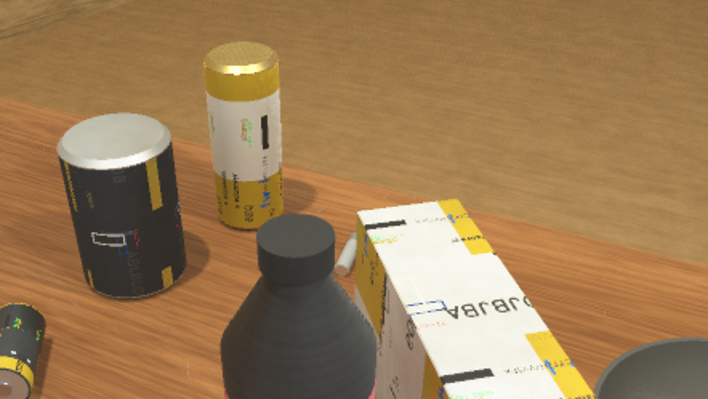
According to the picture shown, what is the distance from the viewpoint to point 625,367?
46.7 cm

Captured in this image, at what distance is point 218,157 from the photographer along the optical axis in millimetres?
607

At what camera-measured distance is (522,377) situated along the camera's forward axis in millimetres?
362

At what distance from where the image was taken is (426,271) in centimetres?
42.7

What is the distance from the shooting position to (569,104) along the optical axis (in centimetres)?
263.7

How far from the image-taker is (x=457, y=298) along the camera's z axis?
40.9cm

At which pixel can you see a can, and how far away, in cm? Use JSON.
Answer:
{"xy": [245, 133], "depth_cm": 58.8}

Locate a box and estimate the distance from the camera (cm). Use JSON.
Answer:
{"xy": [470, 383], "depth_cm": 35.8}

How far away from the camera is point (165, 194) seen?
1.756ft

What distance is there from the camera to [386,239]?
45.2 cm
